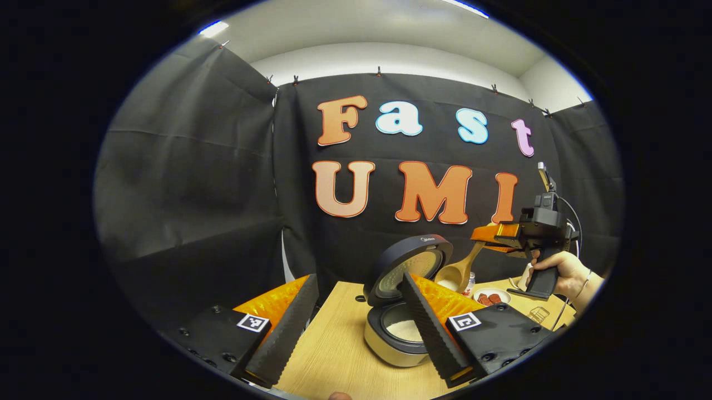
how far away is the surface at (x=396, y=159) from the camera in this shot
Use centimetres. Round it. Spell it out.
Seventy-six centimetres.
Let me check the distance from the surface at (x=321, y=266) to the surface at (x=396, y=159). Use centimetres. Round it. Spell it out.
Seventy-seven centimetres.
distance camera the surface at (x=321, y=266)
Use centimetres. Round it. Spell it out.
Ninety-five centimetres.
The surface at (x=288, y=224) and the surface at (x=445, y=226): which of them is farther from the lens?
The surface at (x=288, y=224).
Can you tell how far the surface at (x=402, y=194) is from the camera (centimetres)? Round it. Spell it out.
Seventy-seven centimetres.
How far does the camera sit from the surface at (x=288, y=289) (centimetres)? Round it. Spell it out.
Eleven centimetres.
